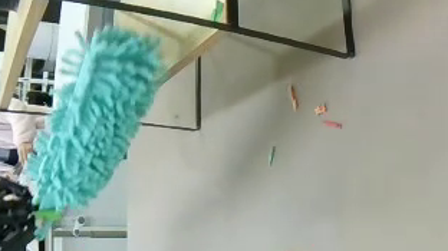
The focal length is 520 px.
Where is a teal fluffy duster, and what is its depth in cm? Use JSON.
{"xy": [117, 70], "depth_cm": 53.0}
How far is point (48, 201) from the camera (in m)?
0.655
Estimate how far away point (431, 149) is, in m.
0.464
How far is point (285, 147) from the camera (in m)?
0.673
